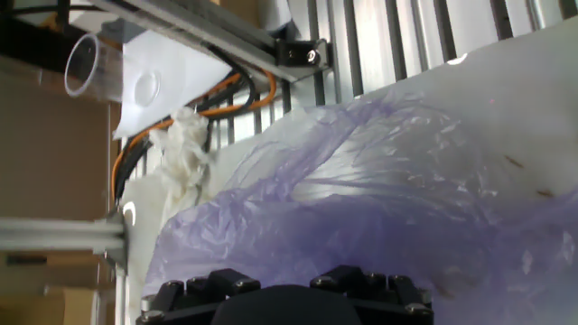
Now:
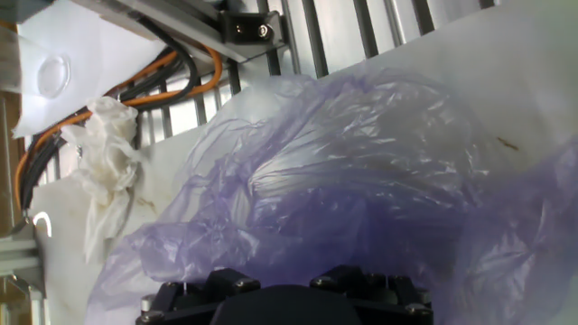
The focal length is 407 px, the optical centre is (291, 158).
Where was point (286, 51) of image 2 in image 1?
[330, 72]
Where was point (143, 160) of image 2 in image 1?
[210, 162]
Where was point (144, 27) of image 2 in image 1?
[213, 54]
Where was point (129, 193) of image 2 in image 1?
[198, 189]
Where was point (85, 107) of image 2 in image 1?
[169, 116]
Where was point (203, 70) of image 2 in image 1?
[261, 88]
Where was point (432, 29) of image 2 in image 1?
[454, 56]
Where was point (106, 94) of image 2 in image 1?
[186, 105]
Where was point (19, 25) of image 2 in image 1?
[124, 46]
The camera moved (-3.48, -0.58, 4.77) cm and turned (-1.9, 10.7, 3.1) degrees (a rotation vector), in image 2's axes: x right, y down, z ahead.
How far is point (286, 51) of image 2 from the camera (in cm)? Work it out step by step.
Match in image 1: (330, 72)
Lens distortion: small
Without the rotation = (330, 72) rotated by (1.9, -10.7, -3.1) degrees = (249, 58)
Parallax in x = 249 - 286 = -37 px
Pixels from centre = 249 - 291 = -42 px
Depth = (focal length * move right - pixels from centre * move ahead) / parallax = (407 * (-3.48) - (-42) * 4.77) / (-37) = (-1416.36 - (-200.34)) / (-37) = -1216.02 / (-37) = 32.9 cm
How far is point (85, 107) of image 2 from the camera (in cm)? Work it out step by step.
Match in image 1: (169, 116)
Lens distortion: small
Without the rotation = (169, 116) rotated by (1.9, -10.7, -3.1) degrees = (77, 108)
Parallax in x = 77 - 85 = -8 px, too small to triangulate
Depth ~ 42.3 cm
